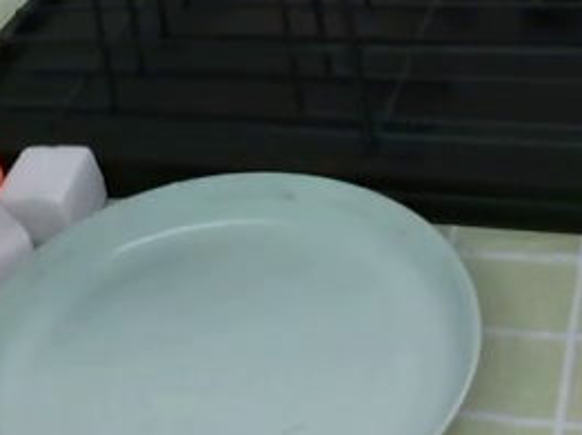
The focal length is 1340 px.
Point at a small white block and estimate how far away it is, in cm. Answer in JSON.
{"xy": [52, 191], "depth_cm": 54.7}
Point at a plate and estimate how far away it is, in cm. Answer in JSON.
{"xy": [214, 376], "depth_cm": 46.8}
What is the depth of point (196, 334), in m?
0.48
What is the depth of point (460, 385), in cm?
44.2
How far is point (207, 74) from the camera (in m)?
0.60
